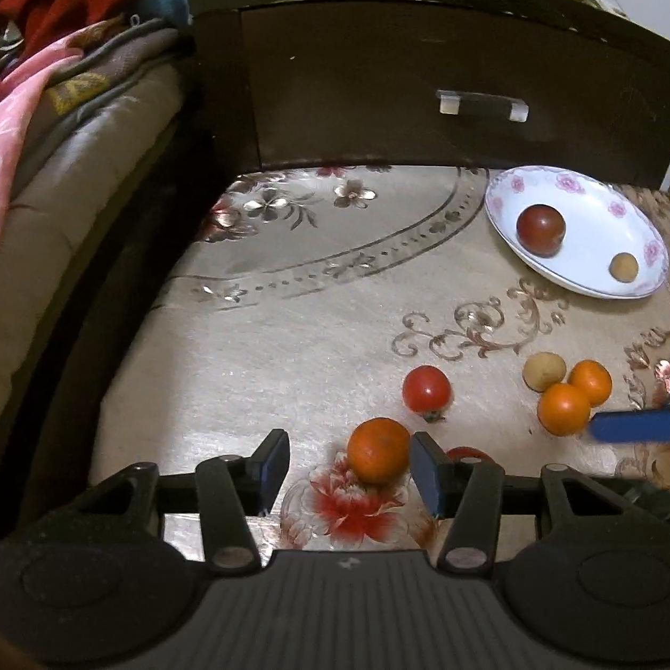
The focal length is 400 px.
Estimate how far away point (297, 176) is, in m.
0.368
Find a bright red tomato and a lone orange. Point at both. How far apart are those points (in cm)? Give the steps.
Bright red tomato: at (426, 387), depth ~ 21.4 cm
Lone orange: at (378, 449), depth ~ 19.1 cm
Difference in the image plane ~ 4.0 cm
Depth difference = 21.4 - 19.1 = 2.3 cm
Straight-line distance = sqrt(difference in the image plane**2 + depth difference**2) = sqrt(4.0**2 + 2.3**2) = 4.6 cm
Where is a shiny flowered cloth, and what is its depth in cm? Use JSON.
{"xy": [265, 360], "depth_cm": 25.0}
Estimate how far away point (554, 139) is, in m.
0.337
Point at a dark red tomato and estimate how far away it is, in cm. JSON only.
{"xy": [539, 228], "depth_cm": 27.6}
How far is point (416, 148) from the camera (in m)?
0.362
